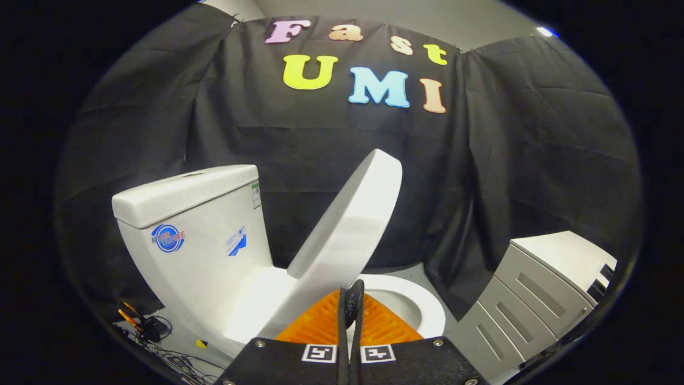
Of the bowl located at <408, 304> and the tank located at <200, 237>, which sits deeper in the scene?
The bowl is more distant.
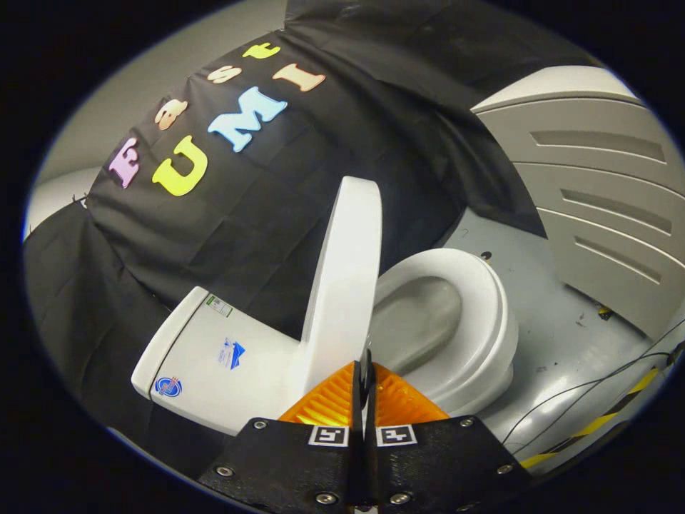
Of the grey floor located at <546, 335> and the tank located at <218, 364>, which sits deeper in the scene?
The grey floor is more distant.
